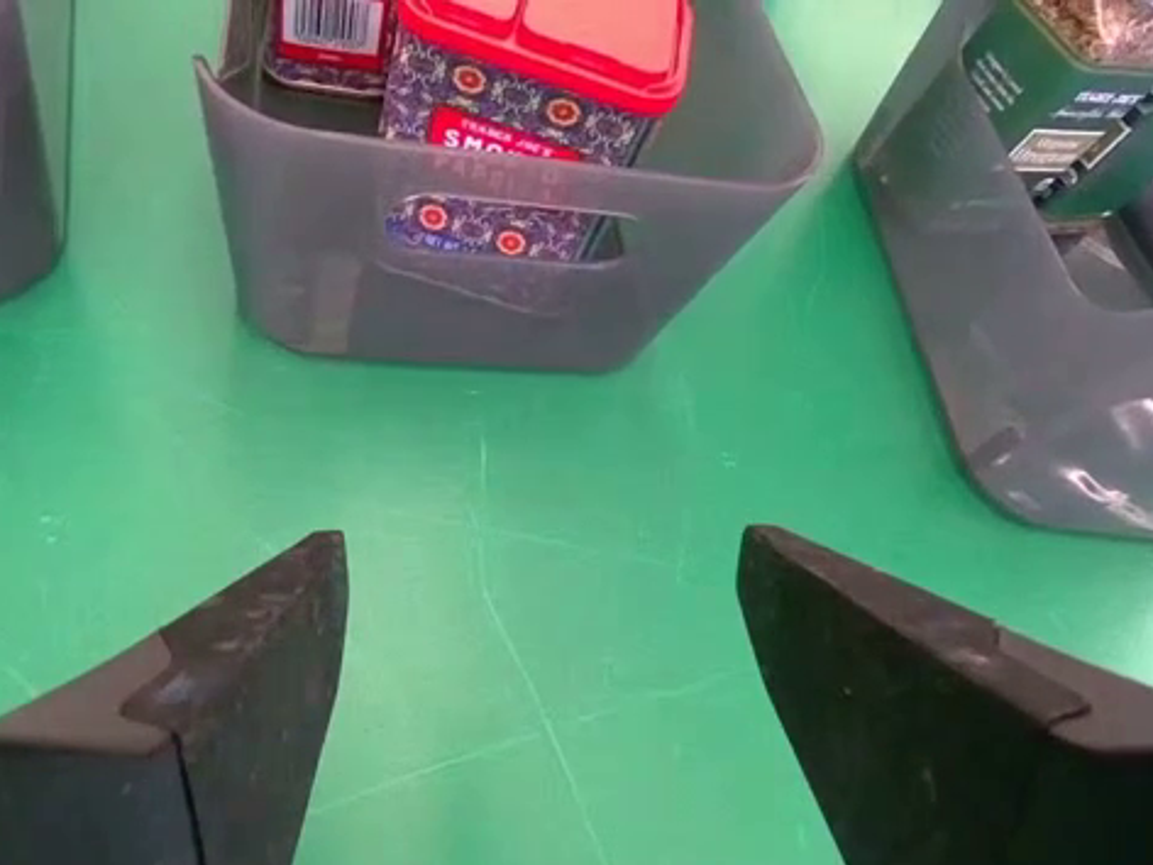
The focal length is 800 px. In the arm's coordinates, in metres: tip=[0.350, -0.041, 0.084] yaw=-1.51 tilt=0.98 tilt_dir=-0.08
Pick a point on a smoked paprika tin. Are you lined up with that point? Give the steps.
Smoked paprika tin: pixel (528, 76)
Going straight down, the gripper lands at: (416, 746)
Error right in the picture ≈ 0.005 m
Error up in the picture ≈ 0.128 m
Picture right, in the arm's axes = (cos(yaw), sin(yaw)) = (cos(-1.51), sin(-1.51)) = (0.061, -0.998)
Picture up, in the arm's axes = (-sin(yaw), cos(yaw)) = (0.998, 0.061)
Move = error right × picture right + error up × picture up = 0.005 × (0.061, -0.998) + 0.128 × (0.998, 0.061) = (0.128, 0.003) m
New position = tip + move = (0.350, -0.041) + (0.128, 0.003) = (0.478, -0.038) m
Distance to move = √(0.128² + 0.003²) = 0.128 m
Lined up (within 0.02 m)? 0.128 ≥ 0.02, so no
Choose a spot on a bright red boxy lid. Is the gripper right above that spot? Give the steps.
Bright red boxy lid: pixel (604, 47)
Going straight down, the gripper lands at: (416, 746)
Error right in the picture ≈ 0.021 m
Error up in the picture ≈ 0.133 m
Picture right, in the arm's axes = (cos(yaw), sin(yaw)) = (cos(-1.51), sin(-1.51)) = (0.061, -0.998)
Picture up, in the arm's axes = (-sin(yaw), cos(yaw)) = (0.998, 0.061)
Move = error right × picture right + error up × picture up = 0.021 × (0.061, -0.998) + 0.133 × (0.998, 0.061) = (0.134, -0.013) m
New position = tip + move = (0.350, -0.041) + (0.134, -0.013) = (0.484, -0.054) m
Distance to move = √(0.134² + (-0.013)²) = 0.135 m
Lined up (within 0.02 m)? 0.135 ≥ 0.02, so no
